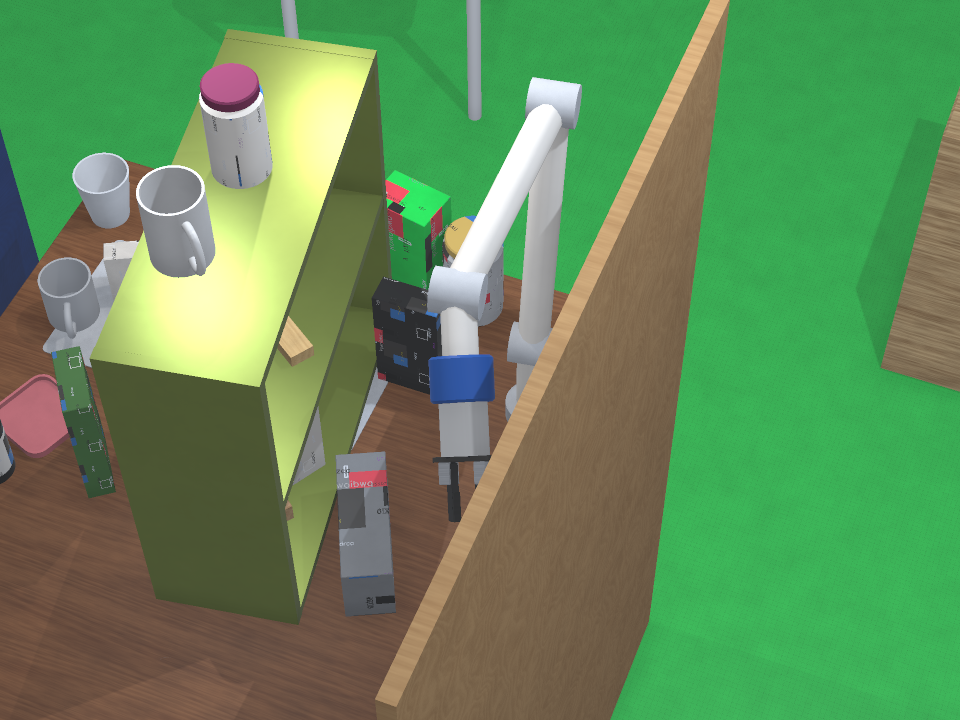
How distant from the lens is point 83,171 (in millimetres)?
2730

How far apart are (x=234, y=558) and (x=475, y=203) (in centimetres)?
175.6

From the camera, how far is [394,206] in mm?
2546

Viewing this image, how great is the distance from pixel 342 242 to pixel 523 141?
0.337 m

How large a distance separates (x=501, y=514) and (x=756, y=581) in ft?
5.343

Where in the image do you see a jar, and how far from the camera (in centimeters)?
(235, 126), 204.7 centimeters

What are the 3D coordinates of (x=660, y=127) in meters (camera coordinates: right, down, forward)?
(0.194, -0.250, 2.048)

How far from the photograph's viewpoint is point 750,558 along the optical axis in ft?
11.101

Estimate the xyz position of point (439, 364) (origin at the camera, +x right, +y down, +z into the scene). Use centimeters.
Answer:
(-4.4, 0.5, 207.2)

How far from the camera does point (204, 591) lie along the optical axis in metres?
2.340

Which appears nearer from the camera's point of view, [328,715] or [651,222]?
[651,222]

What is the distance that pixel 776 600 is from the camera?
10.929ft

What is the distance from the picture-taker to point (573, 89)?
219.2 cm

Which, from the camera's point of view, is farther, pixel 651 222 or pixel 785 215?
pixel 785 215

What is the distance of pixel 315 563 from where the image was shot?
240.3 centimetres

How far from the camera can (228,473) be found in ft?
6.925

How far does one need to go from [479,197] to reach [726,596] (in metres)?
1.038

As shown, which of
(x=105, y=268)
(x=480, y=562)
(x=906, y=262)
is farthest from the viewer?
(x=906, y=262)
